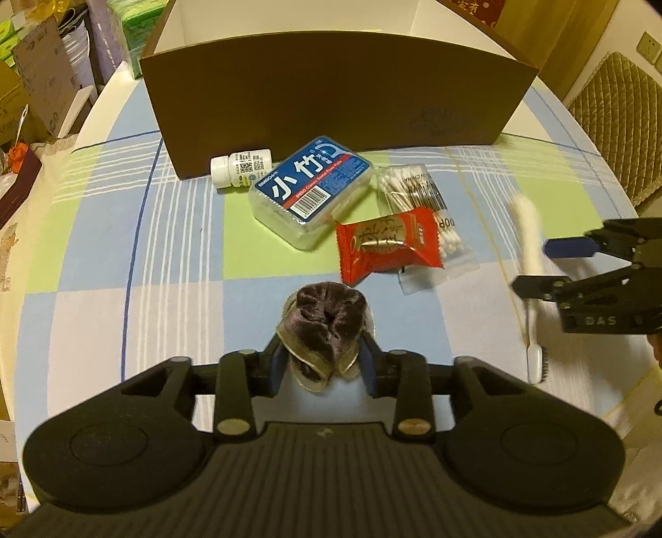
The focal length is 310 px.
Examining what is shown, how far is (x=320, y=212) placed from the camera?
0.643ft

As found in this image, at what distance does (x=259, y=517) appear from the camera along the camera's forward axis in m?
0.036

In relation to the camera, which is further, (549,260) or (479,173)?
(479,173)

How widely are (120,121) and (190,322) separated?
0.858ft

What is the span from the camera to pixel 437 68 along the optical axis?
0.196 m

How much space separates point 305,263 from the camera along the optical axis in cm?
21.1

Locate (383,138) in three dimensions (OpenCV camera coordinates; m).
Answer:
(0.053, -0.113, 0.260)

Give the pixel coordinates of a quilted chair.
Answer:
[621, 124]

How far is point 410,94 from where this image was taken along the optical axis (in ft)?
0.713

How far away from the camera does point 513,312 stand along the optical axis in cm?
20.9

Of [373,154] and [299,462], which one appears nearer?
[299,462]

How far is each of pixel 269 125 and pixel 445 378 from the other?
20.4cm

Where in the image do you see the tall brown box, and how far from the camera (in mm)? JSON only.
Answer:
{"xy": [331, 95], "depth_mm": 203}

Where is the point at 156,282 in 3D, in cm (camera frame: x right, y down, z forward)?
(-11.8, 1.3, 19.3)

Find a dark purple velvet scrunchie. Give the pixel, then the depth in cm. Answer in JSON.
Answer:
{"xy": [327, 325], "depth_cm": 13.9}

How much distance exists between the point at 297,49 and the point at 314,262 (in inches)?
5.68

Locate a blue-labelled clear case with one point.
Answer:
(313, 193)

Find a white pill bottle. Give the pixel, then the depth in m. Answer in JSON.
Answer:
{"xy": [240, 168], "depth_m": 0.215}

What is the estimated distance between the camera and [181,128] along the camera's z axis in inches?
7.46

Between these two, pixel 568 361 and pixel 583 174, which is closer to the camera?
pixel 568 361

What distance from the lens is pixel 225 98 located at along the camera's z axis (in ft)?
0.588

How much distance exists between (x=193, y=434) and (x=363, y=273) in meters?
0.161

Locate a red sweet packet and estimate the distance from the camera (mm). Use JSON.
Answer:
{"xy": [387, 244], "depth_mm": 186}
